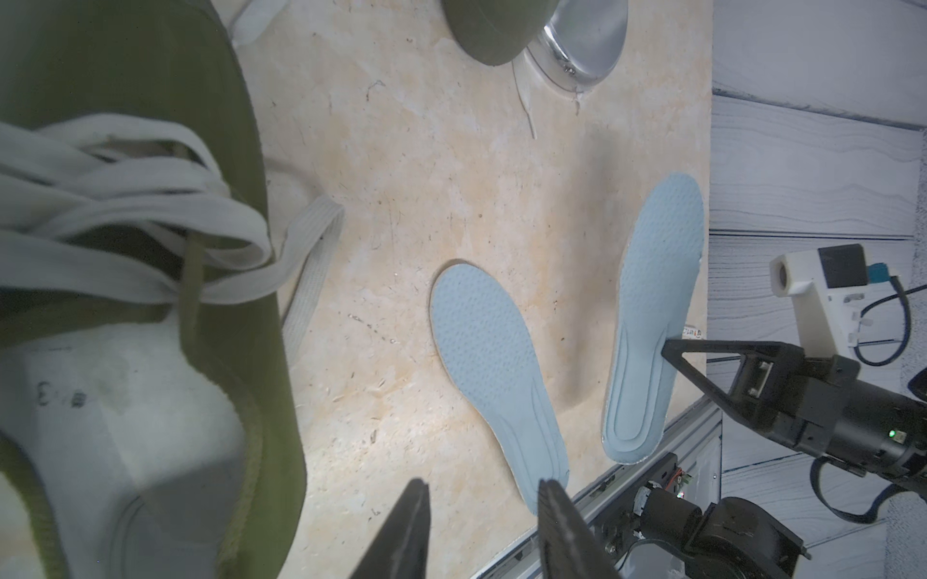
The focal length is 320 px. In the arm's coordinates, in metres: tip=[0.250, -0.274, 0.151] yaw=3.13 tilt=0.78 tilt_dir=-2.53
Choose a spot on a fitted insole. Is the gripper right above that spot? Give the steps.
Fitted insole: at (478, 324)
Going straight down, the gripper lands at: (338, 385)
Offset right in the picture ≈ 0.106 m
Offset up in the picture ≈ 0.028 m
Picture right, in the arm's axes = (cos(yaw), sin(yaw)) = (cos(3.13), sin(3.13)) = (-1.000, 0.012)
Picture up, in the arm's axes = (-sin(yaw), cos(yaw)) = (-0.012, -1.000)
Move = offset right × picture right + offset up × picture up = 0.106 × (-1.000, 0.012) + 0.028 × (-0.012, -1.000) = (-0.106, -0.027) m
New position = tip + move = (0.250, -0.274) + (-0.106, -0.027) = (0.144, -0.301) m
Length of the move = √((-0.106)² + (-0.027)²) = 0.109 m
Lined up (within 0.02 m)? 0.109 ≥ 0.02, so no
